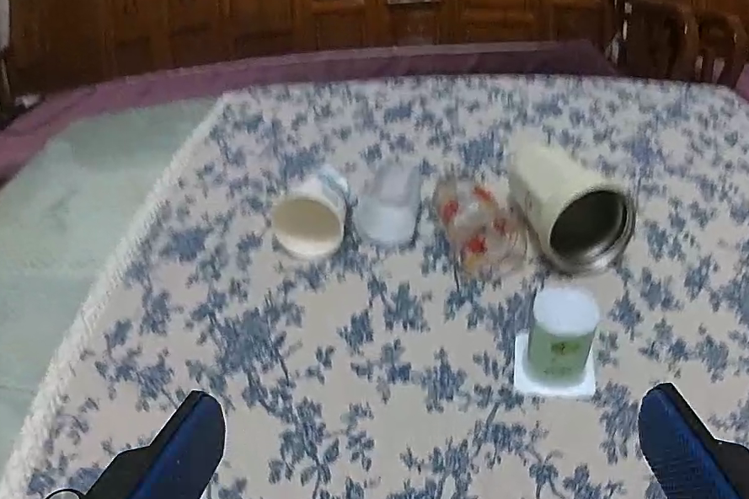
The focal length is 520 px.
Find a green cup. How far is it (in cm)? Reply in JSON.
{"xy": [565, 336], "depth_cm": 34.0}
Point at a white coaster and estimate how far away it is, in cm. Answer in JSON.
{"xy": [555, 390], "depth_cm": 37.1}
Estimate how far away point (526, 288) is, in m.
0.462
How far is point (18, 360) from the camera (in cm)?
38.8
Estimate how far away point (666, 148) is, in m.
0.684
